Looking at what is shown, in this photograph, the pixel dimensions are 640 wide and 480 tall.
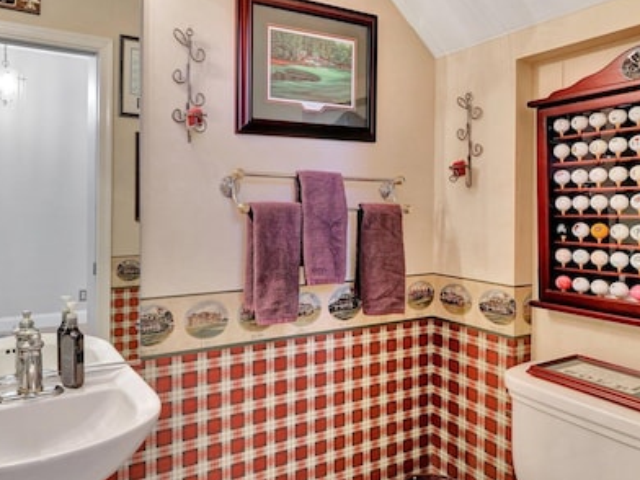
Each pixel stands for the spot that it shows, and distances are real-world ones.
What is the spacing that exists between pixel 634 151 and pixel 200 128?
1.25 meters

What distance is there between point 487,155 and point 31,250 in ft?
4.96

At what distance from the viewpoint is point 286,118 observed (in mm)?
1647

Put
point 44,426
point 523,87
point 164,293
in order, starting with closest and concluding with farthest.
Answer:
point 44,426
point 164,293
point 523,87

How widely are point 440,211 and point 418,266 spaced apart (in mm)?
228

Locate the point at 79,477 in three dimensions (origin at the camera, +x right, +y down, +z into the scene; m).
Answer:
(-0.48, 0.48, 0.99)

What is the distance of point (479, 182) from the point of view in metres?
1.91

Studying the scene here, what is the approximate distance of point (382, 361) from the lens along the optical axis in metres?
1.98

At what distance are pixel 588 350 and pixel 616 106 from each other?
752 millimetres

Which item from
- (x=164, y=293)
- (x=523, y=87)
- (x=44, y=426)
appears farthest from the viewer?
(x=523, y=87)

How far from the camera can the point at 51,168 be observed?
4.20ft

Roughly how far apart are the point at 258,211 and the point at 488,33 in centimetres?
103

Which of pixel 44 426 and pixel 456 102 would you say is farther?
pixel 456 102

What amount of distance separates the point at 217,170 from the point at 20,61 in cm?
61

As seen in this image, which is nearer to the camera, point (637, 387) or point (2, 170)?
point (2, 170)

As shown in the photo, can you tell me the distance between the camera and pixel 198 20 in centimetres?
147

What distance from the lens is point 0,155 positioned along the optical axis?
121cm

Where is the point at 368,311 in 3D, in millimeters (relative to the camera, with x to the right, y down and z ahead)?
(153, 238, 1798)

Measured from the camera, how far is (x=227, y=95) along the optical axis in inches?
60.7

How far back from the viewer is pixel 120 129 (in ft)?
4.44

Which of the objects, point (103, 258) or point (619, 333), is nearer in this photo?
point (103, 258)

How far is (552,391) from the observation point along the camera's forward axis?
1.56 meters

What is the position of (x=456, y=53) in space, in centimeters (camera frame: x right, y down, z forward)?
(50, -70, 197)
